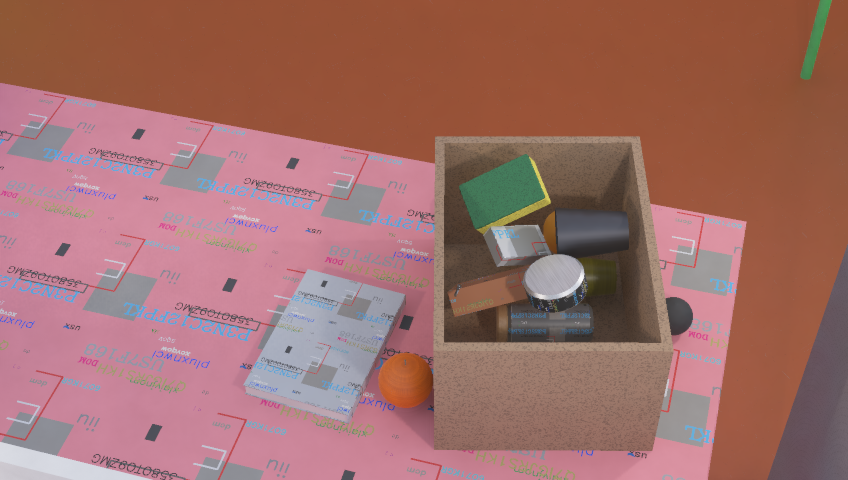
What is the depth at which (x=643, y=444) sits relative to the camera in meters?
1.719

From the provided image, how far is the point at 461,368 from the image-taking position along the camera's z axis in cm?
160.0

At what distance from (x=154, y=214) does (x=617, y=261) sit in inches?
29.60

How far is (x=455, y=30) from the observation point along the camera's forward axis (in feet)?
11.634

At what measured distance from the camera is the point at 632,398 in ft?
5.390

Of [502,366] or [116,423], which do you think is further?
[116,423]

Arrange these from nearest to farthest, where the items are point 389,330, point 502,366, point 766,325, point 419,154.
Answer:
point 502,366 → point 389,330 → point 766,325 → point 419,154

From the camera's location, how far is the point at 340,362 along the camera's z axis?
1814 mm

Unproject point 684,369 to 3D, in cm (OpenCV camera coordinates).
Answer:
(37.8, 18.8, 182.6)

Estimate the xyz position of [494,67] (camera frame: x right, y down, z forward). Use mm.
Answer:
(192, -470, 3431)

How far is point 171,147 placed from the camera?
7.106 feet

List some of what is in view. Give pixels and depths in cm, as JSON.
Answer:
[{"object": "box", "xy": [516, 244], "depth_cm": 178.4}, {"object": "can", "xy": [555, 283], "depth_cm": 170.8}]

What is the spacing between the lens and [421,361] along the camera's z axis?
5.770ft

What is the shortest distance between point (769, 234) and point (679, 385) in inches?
50.65

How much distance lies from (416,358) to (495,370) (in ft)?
0.614

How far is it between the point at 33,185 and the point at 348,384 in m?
0.698

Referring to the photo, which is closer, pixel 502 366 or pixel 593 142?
pixel 502 366

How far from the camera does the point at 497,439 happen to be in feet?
5.624
